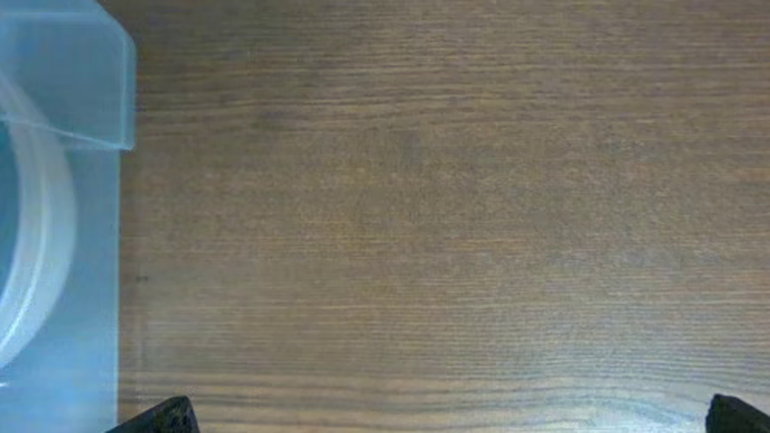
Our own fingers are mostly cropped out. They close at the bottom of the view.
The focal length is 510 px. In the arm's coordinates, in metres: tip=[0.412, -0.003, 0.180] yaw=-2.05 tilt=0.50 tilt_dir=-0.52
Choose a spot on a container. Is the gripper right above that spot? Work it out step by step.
Container: at (39, 49)
Going straight down, the gripper lands at: (437, 327)
Error right in the image ≈ -0.170 m
Error up in the image ≈ 0.123 m
Image right, in the arm's axes = (cos(yaw), sin(yaw)) = (cos(-2.05), sin(-2.05)) = (-0.461, -0.887)
Image up, in the arm's axes = (-sin(yaw), cos(yaw)) = (0.887, -0.461)
Move = error right × image right + error up × image up = -0.170 × (-0.461, -0.887) + 0.123 × (0.887, -0.461) = (0.187, 0.094) m
Target = tip + move = (0.412, -0.003) + (0.187, 0.094) = (0.599, 0.091) m
Distance to move = √(0.187² + 0.094²) = 0.209 m
Lined up (within 0.02 m)? 0.209 ≥ 0.02, so no
